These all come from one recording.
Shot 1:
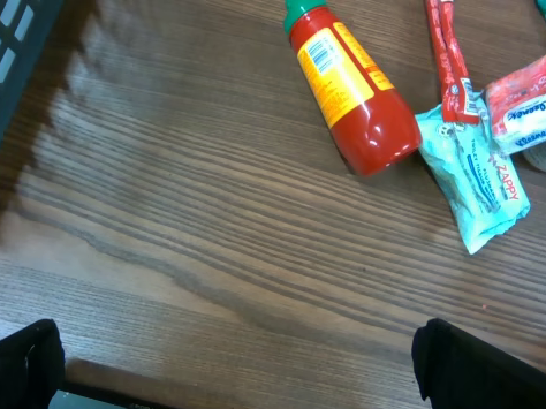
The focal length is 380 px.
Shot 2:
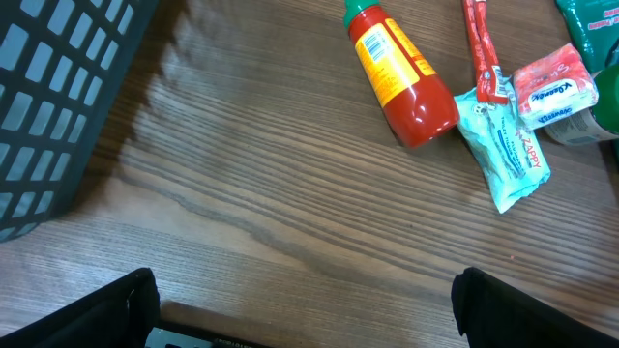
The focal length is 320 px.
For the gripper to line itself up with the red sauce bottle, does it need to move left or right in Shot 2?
Right.
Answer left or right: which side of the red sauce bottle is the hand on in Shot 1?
Left.
